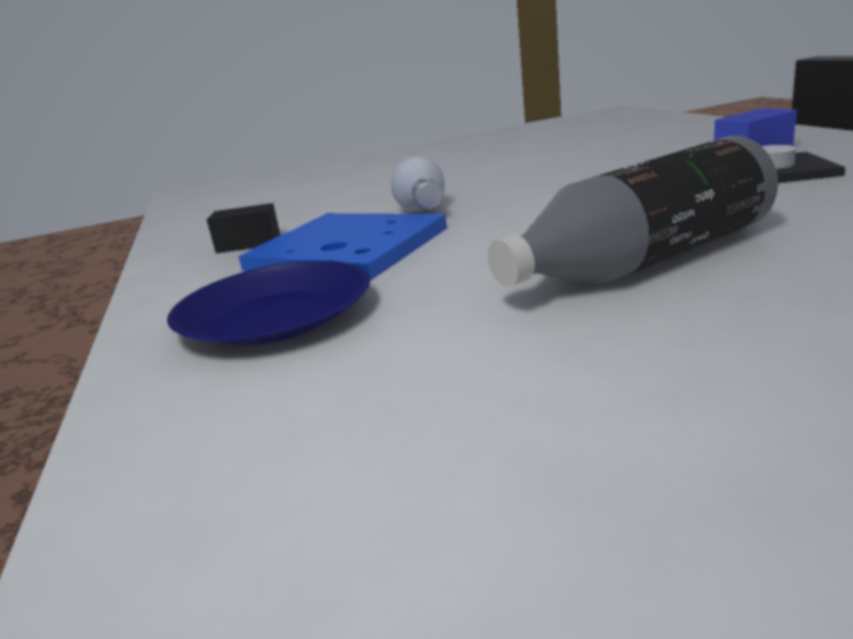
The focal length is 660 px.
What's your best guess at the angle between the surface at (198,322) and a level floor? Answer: 30°
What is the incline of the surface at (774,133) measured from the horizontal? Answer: 90°
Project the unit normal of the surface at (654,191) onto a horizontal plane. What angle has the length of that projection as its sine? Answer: 47°
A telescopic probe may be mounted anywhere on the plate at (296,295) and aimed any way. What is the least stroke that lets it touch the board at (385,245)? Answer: 9 millimetres
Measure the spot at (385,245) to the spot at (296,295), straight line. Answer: 91 millimetres
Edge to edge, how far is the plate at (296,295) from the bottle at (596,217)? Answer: 85 millimetres
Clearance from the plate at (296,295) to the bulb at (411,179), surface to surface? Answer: 144 millimetres
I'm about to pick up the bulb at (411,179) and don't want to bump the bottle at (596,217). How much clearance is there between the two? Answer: 183 millimetres
